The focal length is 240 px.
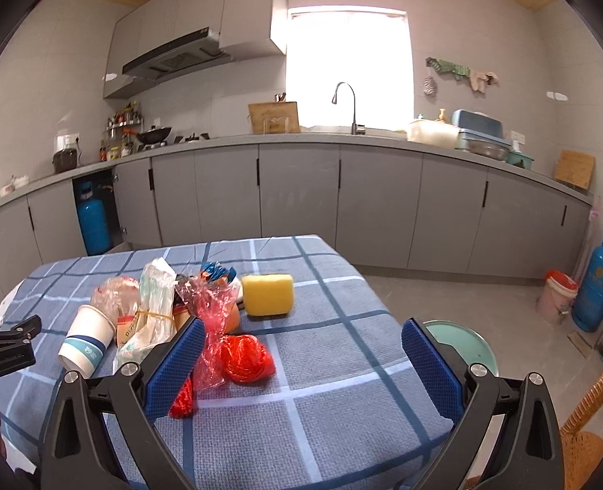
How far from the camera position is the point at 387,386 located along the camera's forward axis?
0.698 feet

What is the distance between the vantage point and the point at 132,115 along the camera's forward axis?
1687 millimetres

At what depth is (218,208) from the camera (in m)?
1.381

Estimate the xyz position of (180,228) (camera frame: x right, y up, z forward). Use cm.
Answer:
(-82.1, 11.8, 149.2)

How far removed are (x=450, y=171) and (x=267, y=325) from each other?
3.916ft

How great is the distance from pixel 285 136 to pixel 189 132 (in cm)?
117.2

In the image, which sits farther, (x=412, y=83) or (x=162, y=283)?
(x=412, y=83)

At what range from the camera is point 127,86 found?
1.408 metres

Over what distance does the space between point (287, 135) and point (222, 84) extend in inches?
41.47

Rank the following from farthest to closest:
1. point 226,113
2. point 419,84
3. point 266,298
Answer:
point 226,113 > point 419,84 > point 266,298

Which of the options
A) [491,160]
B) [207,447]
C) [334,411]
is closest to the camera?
[207,447]

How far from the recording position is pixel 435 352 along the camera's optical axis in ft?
0.250

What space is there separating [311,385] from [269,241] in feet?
1.298

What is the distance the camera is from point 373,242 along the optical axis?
128.0 cm

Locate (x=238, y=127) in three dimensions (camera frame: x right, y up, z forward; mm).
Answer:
(-491, 928, 1703)

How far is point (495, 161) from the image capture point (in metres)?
0.932

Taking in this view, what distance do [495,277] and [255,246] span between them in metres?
1.516

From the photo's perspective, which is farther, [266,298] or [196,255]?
[196,255]

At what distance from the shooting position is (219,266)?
1.118ft

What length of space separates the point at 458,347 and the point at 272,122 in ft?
5.372

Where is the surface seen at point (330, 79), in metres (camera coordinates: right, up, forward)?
(0.208, 1.201, 1.444)

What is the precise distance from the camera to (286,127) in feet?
4.944
